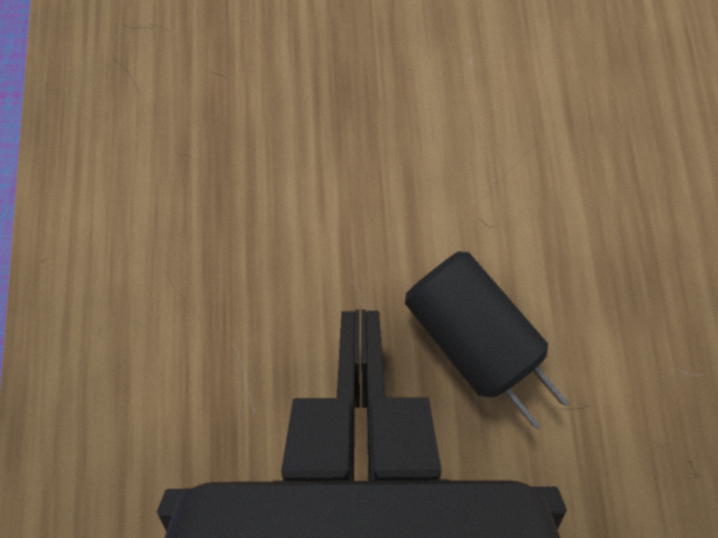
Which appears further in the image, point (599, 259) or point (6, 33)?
point (6, 33)

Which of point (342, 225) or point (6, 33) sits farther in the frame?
point (6, 33)

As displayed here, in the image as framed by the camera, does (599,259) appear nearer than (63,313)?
Yes

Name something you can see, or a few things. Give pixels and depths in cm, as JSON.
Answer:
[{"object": "charger", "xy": [479, 328], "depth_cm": 14.4}]

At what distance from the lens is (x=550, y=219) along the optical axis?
0.172 meters

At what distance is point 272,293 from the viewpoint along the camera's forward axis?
0.181 m

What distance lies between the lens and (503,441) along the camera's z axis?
0.528 feet

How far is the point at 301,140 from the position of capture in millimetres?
191

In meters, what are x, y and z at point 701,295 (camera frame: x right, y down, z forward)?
(0.130, 0.010, 0.161)

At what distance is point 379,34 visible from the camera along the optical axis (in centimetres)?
19.5

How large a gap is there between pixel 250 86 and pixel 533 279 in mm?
153

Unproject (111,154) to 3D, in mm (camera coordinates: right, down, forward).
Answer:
(-117, -54, 201)

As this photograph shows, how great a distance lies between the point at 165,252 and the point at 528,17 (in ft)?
0.631

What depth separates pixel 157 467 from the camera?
174mm

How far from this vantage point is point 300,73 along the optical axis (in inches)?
7.73

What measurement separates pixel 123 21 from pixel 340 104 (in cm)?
12.2

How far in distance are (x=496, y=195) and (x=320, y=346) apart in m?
0.096

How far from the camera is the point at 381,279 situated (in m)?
0.176
